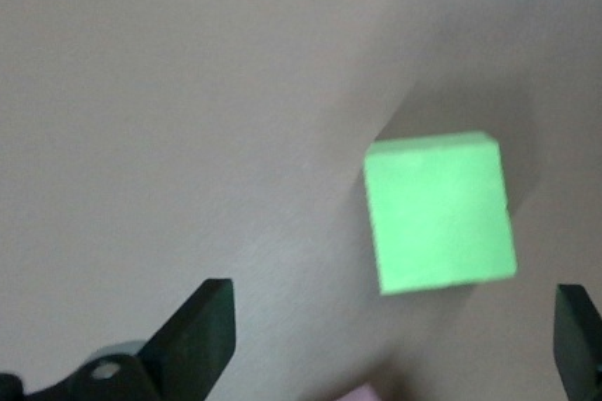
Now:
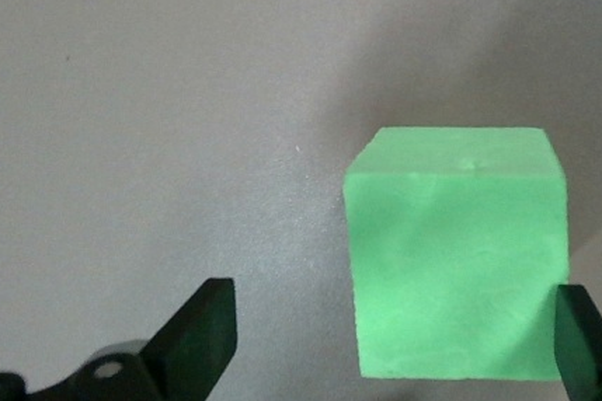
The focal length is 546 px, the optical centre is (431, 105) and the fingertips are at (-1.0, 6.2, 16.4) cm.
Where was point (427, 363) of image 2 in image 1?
[425, 277]
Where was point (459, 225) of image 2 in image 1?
[438, 181]
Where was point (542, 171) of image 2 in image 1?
[484, 145]
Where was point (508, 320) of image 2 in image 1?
[474, 239]
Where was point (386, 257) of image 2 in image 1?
[395, 205]
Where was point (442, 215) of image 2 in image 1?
[428, 176]
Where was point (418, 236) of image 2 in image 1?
[413, 190]
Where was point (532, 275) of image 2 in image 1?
[486, 208]
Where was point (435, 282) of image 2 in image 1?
[426, 220]
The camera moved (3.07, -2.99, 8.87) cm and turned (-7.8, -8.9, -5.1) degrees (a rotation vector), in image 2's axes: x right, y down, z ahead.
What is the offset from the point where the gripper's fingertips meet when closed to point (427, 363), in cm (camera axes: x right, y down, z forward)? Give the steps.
Match in image 1: (425, 277)
Lens distortion: small
Without the rotation = (425, 277) rotated by (7.8, 8.9, 5.1) degrees = (497, 202)
Parallax in y = 202 - 363 = -161 px
Pixels from centre = 202 - 105 = 97 px
Depth = (focal length * move down - pixels from centre * move ahead) / parallax = (546 * (-2.99) - 97 * 8.87) / (-161) = (-1632.54 - 860.39) / (-161) = -2492.93 / (-161) = 15.5 cm
Right of the camera = (x - centre x) * depth / focal length = (427 - 431) * 15.5 / 546 = -0.1 cm
Down from the camera = (y - centre y) * depth / focal length = (363 - 105) * 15.5 / 546 = 7.3 cm
From the fingertips = (right, down, depth) - fingertips = (-0.1, 7.3, 15.5) - (-1.0, 6.2, 16.4) = (0.9, 1.1, -0.9) cm
Between the fingers? maybe
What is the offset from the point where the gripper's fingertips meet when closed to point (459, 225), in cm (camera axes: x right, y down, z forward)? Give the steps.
Match in image 1: (438, 181)
Lens distortion: small
Without the rotation = (438, 181) rotated by (7.8, 8.9, 5.1) degrees = (520, 111)
Parallax in y = 111 - 225 = -114 px
Pixels from centre = 111 - 105 = 6 px
Depth = (focal length * move down - pixels from centre * move ahead) / parallax = (546 * (-2.99) - 6 * 8.87) / (-114) = (-1632.54 - 53.22) / (-114) = -1685.76 / (-114) = 14.8 cm
Right of the camera = (x - centre x) * depth / focal length = (459 - 431) * 14.8 / 546 = 0.8 cm
Down from the camera = (y - centre y) * depth / focal length = (225 - 105) * 14.8 / 546 = 3.3 cm
From the fingertips = (right, down, depth) - fingertips = (0.8, 3.3, 14.8) - (-1.0, 6.2, 16.4) = (1.8, -2.9, -1.6) cm
Between the fingers? no
